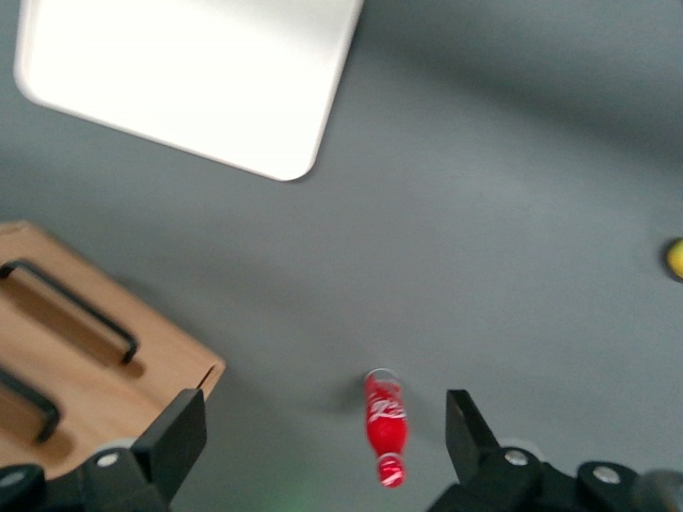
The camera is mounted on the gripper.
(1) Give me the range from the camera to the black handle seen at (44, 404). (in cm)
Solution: 35.2 cm or so.
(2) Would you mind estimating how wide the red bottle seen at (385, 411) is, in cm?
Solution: Looks like 5.0 cm.
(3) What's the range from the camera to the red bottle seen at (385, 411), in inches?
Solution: Around 20.1 in.
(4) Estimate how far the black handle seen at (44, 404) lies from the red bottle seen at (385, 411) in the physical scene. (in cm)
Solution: 35.4 cm or so.
